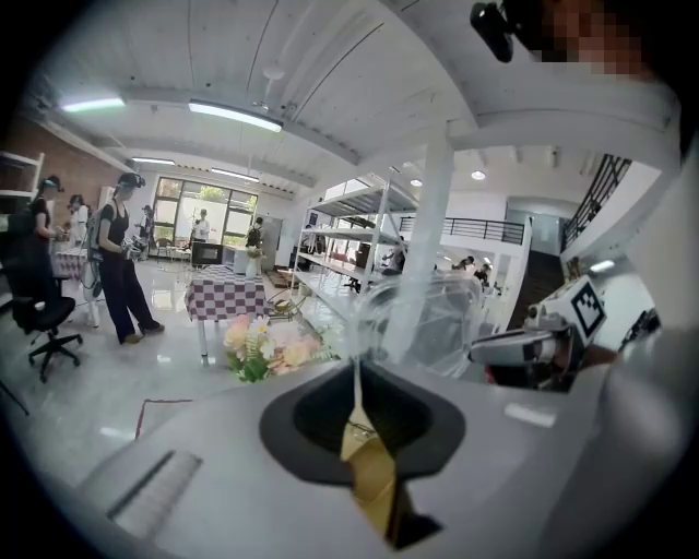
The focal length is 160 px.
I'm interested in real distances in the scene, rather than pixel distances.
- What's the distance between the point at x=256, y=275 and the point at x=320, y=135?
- Around 7.2 ft
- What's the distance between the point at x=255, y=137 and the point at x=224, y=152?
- Around 3.8 ft
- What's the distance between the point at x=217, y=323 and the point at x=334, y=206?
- Around 7.6 ft
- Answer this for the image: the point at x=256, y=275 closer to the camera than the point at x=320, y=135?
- Yes
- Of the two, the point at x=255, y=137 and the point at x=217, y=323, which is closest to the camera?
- The point at x=217, y=323
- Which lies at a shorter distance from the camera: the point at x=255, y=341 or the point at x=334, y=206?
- The point at x=255, y=341
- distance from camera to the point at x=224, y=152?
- Around 8.0 ft
